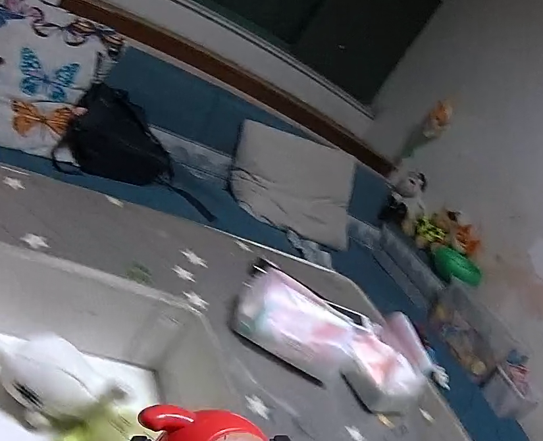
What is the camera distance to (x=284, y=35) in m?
2.827

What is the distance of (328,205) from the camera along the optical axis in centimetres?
222.8

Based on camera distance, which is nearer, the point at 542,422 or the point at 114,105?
the point at 114,105

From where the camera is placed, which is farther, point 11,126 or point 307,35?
point 307,35

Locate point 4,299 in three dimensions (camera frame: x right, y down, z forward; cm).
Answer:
(-18.1, 4.8, 29.6)

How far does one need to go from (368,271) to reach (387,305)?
277 millimetres

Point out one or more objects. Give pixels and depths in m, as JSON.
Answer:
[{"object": "green plush", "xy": [90, 438], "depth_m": 0.235}, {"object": "black bag", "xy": [110, 137], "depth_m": 1.439}, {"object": "butterfly cushion", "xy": [4, 79], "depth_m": 1.332}, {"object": "white plush rabbit", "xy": [37, 374], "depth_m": 0.248}]

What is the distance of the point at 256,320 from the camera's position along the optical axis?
486 mm

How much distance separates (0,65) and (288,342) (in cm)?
134.8

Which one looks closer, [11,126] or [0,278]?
[0,278]

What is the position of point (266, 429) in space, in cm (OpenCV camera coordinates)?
(-0.2, 17.9, 39.6)

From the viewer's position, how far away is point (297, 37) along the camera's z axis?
2861 mm

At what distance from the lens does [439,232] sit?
2.459 m

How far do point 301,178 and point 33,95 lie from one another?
3.837 feet

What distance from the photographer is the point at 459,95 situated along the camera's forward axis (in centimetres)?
272.8

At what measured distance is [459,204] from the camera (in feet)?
8.233

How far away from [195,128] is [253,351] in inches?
64.27

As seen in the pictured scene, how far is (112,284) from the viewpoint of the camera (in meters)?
0.328
